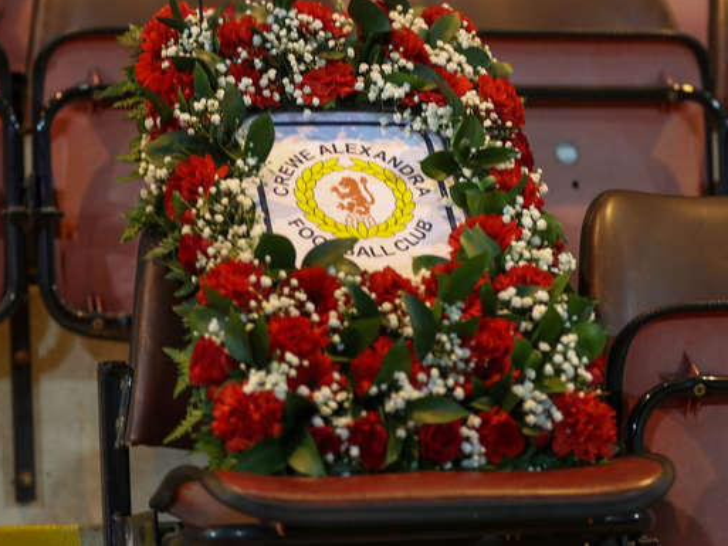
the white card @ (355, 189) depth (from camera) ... 2.11 meters.
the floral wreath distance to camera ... 1.93 meters.
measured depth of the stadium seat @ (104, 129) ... 2.70 meters.
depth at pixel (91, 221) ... 2.66 meters.
